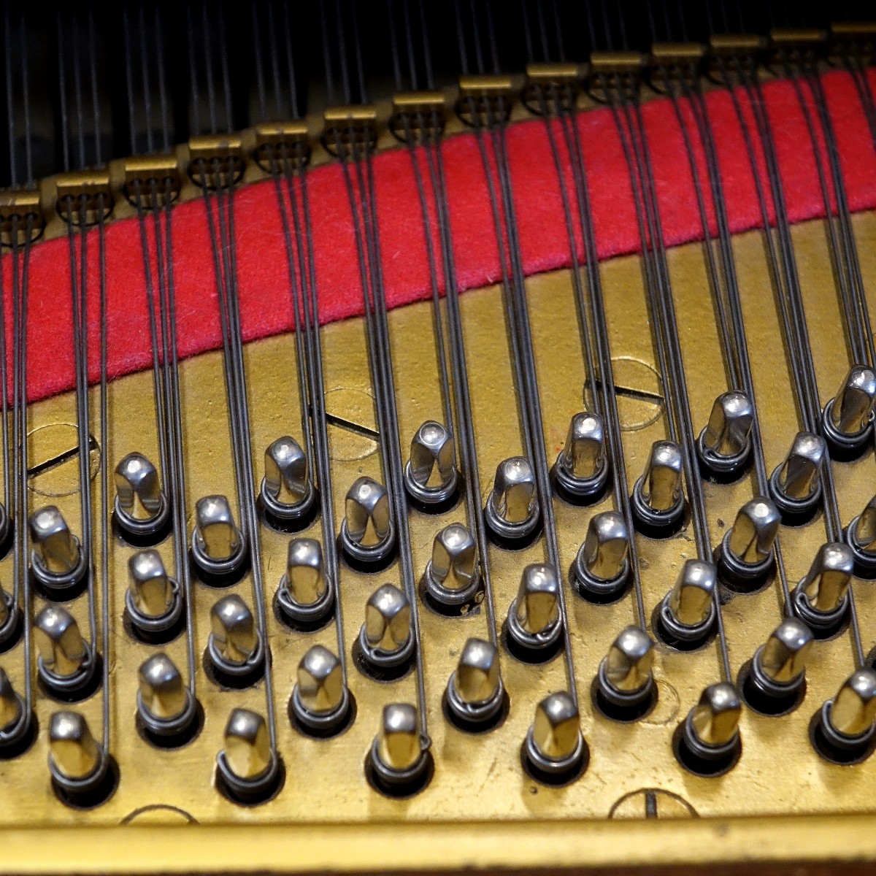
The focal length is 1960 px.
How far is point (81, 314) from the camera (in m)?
0.506
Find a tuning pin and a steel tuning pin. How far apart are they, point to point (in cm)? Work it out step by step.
Tuning pin: pixel (247, 758), depth: about 41.6 cm
Steel tuning pin: pixel (399, 752), depth: about 41.7 cm
Difference in the image plane: about 3.2 cm
Depth difference = 41.7 - 41.6 = 0.1 cm
Total distance = sqrt(difference in the image plane^2 + depth difference^2) = sqrt(3.2^2 + 0.1^2) = 3.2 cm
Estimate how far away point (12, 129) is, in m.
0.549
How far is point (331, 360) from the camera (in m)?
0.501
